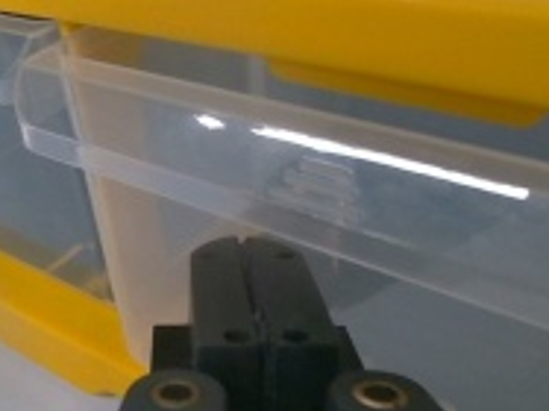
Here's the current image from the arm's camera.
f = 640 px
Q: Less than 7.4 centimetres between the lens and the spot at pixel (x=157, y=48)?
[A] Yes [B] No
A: [B]
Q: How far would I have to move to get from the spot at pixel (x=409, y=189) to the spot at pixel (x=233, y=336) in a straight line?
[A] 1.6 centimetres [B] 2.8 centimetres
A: [B]
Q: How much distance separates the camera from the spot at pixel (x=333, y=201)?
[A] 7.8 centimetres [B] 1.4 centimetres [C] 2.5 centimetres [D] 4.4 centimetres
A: [A]
